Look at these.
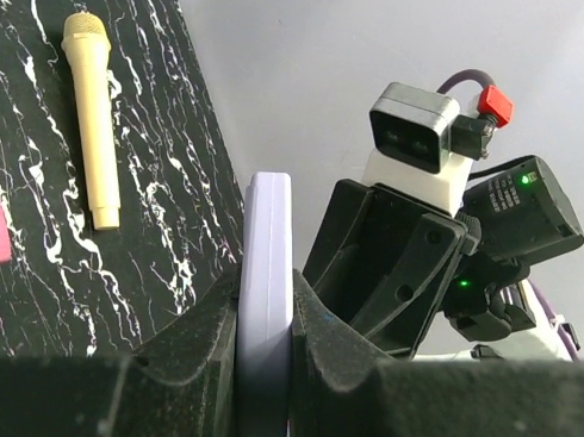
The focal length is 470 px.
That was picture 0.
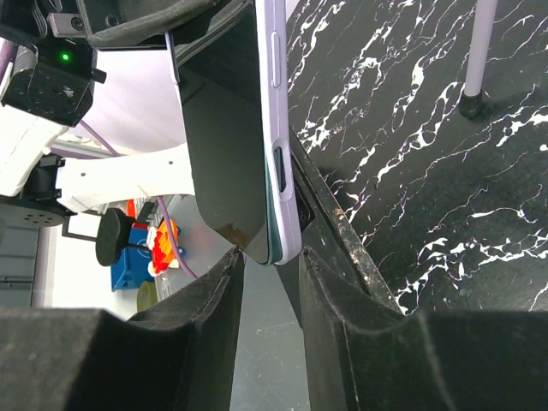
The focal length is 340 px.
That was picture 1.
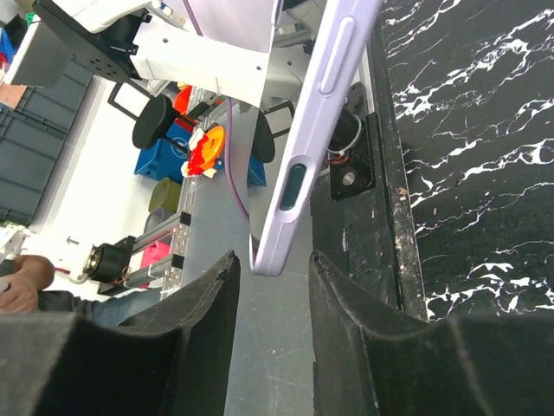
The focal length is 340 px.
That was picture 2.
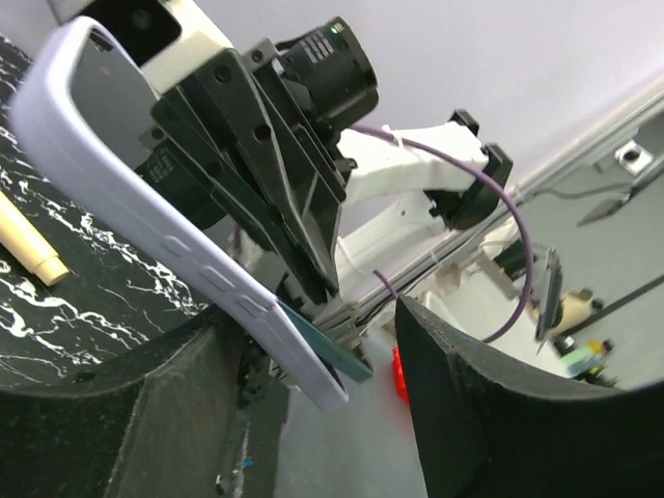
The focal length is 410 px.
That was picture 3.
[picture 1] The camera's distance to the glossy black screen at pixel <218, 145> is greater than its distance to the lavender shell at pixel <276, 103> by 1.5 in.
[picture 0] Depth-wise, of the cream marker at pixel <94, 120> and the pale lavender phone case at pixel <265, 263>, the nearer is the pale lavender phone case.
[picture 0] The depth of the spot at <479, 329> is 14.2 in.
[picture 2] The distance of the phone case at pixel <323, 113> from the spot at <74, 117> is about 100.7 in.
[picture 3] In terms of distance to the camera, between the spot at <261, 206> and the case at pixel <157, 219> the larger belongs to the spot at <261, 206>.
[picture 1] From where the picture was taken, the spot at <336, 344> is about 2.4 in away.
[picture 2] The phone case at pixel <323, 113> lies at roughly 3.4 in from the camera.
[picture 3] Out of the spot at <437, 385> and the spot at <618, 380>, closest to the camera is the spot at <437, 385>.
